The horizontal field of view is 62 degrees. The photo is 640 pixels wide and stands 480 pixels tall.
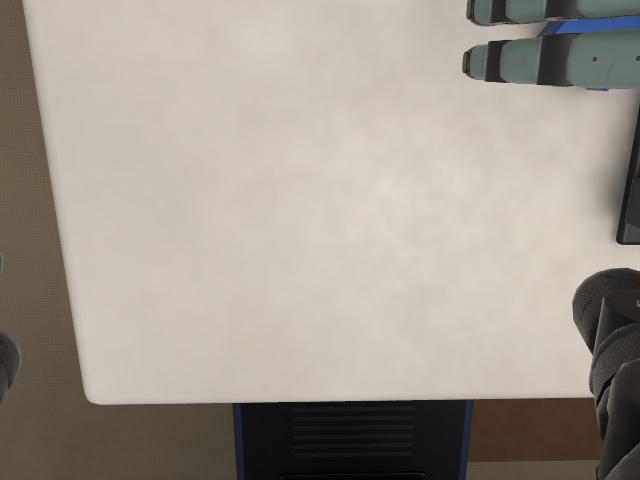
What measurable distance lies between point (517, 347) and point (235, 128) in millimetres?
314

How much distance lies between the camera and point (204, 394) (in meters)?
0.487

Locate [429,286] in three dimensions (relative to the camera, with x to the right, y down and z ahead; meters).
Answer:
(0.095, 0.040, 0.459)

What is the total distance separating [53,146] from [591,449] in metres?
1.505

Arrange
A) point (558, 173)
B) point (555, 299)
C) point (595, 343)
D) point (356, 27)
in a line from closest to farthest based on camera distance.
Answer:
point (595, 343) < point (356, 27) < point (558, 173) < point (555, 299)

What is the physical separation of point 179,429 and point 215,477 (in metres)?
0.175

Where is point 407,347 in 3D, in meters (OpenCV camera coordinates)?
(0.079, 0.097, 0.477)

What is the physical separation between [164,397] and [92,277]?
5.09 inches

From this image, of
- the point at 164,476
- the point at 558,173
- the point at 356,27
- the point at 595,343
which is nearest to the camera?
the point at 595,343

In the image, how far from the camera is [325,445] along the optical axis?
1085mm

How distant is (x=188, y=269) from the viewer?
449 mm

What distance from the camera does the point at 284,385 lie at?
0.486m

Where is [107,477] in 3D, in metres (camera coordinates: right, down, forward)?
(-0.567, 0.633, 1.412)

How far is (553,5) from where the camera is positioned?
24.5cm

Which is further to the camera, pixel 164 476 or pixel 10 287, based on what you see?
pixel 164 476

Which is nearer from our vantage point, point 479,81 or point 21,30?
point 479,81

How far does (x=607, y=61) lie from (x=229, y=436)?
1.344m

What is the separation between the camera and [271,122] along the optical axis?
41.4cm

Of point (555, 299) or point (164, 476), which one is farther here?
point (164, 476)

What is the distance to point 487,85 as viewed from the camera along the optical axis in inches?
16.11

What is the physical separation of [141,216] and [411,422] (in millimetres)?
819

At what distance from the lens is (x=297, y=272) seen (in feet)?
1.485

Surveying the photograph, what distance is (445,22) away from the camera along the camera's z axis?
395mm
